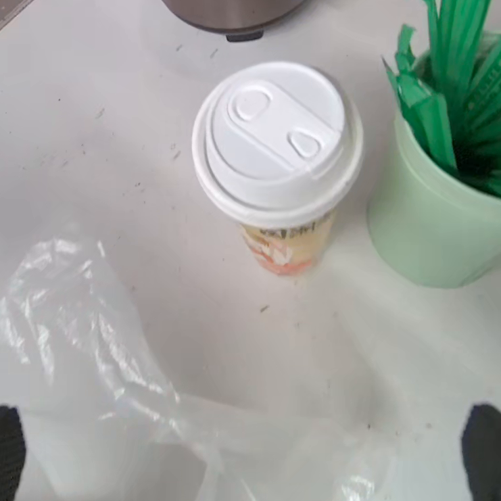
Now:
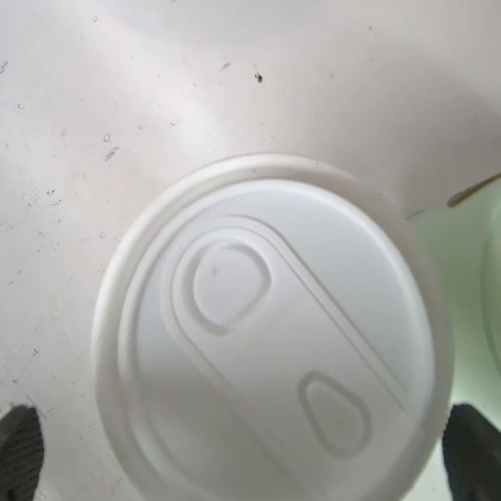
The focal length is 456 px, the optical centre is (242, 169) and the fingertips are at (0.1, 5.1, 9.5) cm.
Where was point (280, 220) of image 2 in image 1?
[273, 77]
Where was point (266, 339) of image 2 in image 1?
[270, 121]
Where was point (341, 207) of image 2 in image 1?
[301, 69]
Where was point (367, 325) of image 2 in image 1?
[315, 109]
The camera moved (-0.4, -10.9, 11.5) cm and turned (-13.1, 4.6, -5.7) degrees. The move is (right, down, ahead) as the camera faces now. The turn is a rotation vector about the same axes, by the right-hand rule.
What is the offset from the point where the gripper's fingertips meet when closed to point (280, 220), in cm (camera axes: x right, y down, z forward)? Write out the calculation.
Match in image 1: (273, 77)
Lens distortion: small
With the camera's turn undone = (273, 77) rotated by (13.1, -4.6, 5.7) degrees = (252, -36)
Parallax in y = -36 - 220 = -256 px
Pixels from centre = -36 - 169 = -205 px
Depth = (focal length * move down - pixels from centre * move ahead) / parallax = (456 * (-10.9) - (-205) * 11.5) / (-256) = (-4970.4 - (-2357.5)) / (-256) = -2612.9 / (-256) = 10.2 cm
Right of the camera = (x - centre x) * depth / focal length = (280 - 242) * 10.2 / 456 = 0.8 cm
Down from the camera = (y - centre y) * depth / focal length = (220 - 169) * 10.2 / 456 = 1.1 cm
From the fingertips = (right, down, depth) - fingertips = (0.8, 1.1, 10.2) - (0.1, 5.1, 9.5) = (0.7, -4.0, 0.7) cm
Is that point where the fingertips would close? no
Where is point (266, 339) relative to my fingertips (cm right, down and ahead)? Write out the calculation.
Match in image 1: (270, 121)
Lens distortion: small
With the camera's turn undone = (270, 121) rotated by (13.1, -4.6, 5.7) degrees = (244, 13)
Parallax in y = 13 - 339 = -326 px
Pixels from centre = 13 - 169 = -156 px
Depth = (focal length * move down - pixels from centre * move ahead) / parallax = (456 * (-10.9) - (-156) * 11.5) / (-326) = (-4970.4 - (-1794)) / (-326) = -3176.4 / (-326) = 9.7 cm
Right of the camera: about 0.5 cm
Down from the camera: about 3.4 cm
From the fingertips = (right, down, depth) - fingertips = (0.5, 3.4, 9.7) - (0.1, 5.1, 9.5) = (0.4, -1.7, 0.2) cm
Is that point where the fingertips would close? maybe
